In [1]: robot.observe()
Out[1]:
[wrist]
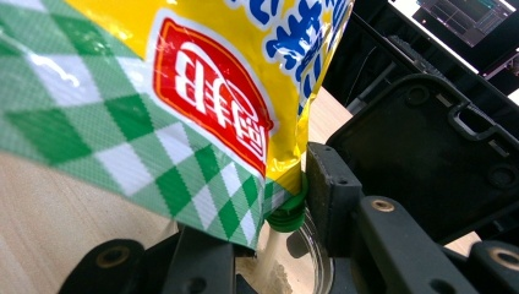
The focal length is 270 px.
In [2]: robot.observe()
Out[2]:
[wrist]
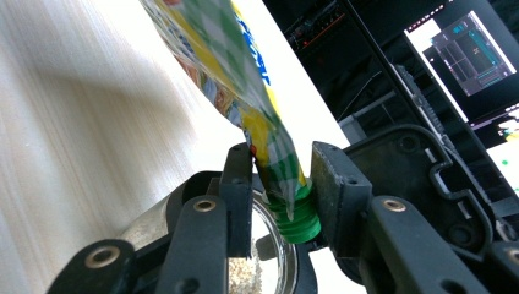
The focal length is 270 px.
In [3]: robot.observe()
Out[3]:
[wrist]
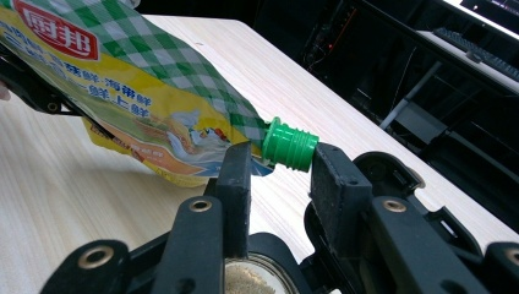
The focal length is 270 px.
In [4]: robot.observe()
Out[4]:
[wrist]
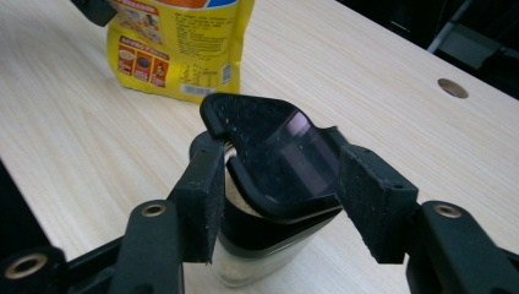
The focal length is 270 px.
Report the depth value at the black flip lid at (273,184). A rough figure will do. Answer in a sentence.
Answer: The camera is 5 in from the black flip lid at (273,184).
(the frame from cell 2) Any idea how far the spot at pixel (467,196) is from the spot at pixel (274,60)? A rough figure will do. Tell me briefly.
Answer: Best guess: 17 in.
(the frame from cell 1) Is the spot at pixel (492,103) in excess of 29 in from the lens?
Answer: Yep.
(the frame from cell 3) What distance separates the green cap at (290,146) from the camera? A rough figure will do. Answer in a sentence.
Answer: The depth is 4 in.
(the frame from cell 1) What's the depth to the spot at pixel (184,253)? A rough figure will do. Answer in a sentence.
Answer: It's about 2 in away.
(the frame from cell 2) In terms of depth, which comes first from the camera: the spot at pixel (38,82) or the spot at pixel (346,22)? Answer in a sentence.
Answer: The spot at pixel (38,82) is the nearer one.
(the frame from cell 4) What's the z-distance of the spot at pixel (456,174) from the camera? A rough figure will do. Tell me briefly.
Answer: Looks like 12 in.
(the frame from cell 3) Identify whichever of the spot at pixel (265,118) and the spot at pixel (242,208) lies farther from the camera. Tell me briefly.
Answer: The spot at pixel (265,118).
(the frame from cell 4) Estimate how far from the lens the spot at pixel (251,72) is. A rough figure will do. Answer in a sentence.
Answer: The depth is 13 in.
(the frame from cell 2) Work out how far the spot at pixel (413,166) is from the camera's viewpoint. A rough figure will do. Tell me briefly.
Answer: Depth: 5 in.
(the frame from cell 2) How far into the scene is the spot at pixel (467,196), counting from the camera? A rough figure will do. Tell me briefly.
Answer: About 5 in from the camera.
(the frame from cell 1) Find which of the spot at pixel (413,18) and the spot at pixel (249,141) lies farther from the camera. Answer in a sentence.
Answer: That would be the spot at pixel (413,18).
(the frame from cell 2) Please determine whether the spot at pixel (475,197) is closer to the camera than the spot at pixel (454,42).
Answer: Yep.
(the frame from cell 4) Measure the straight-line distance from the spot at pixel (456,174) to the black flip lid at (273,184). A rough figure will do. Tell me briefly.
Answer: Just about 11 in.
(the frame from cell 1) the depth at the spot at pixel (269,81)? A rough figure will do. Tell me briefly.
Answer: 3 in.
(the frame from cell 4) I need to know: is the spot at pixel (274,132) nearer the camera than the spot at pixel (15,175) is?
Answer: Yep.
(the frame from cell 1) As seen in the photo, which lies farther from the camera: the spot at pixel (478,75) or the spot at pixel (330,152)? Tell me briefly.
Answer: The spot at pixel (478,75), I'd say.
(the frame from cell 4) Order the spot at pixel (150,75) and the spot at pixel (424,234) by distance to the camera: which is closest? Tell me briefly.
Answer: the spot at pixel (424,234)
